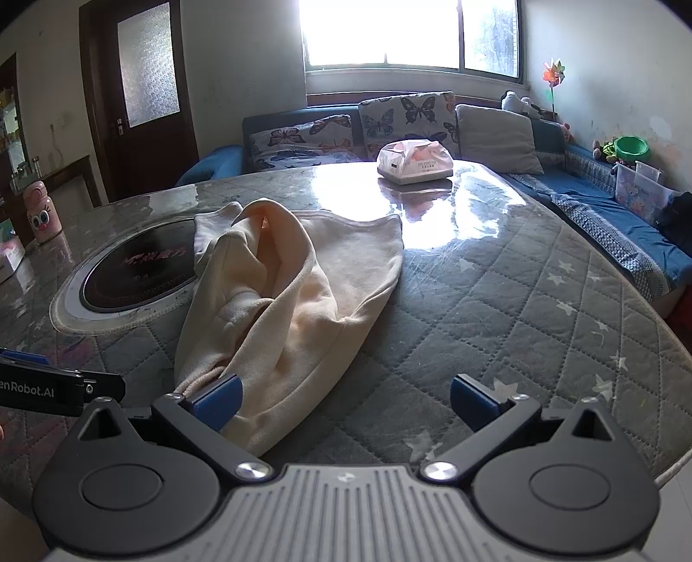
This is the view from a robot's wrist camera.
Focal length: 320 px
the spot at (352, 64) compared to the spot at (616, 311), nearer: The spot at (616, 311)
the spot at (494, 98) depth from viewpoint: 2.31 m
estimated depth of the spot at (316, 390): 0.19 m
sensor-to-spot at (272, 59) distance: 1.60 m
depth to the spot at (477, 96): 2.31 m
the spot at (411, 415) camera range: 0.18 m
